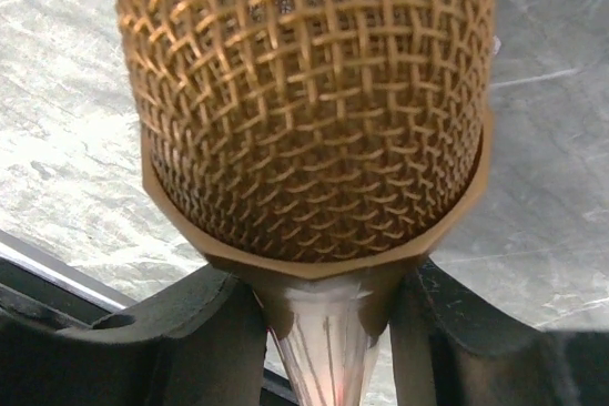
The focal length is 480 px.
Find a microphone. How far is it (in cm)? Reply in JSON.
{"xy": [307, 12], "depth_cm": 6.0}
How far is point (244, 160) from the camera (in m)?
0.069
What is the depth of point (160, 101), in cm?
6.9
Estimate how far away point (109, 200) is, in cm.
15.9
